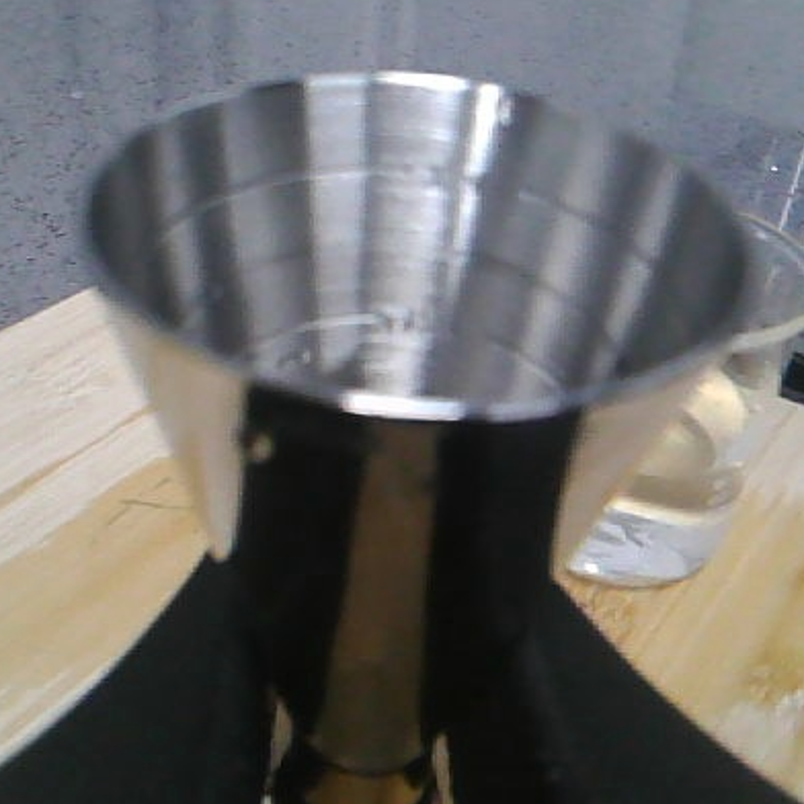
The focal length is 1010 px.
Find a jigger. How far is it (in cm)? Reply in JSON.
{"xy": [419, 306], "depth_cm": 11.6}
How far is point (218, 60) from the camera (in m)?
0.46
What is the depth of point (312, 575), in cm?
7.3
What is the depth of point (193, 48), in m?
0.47
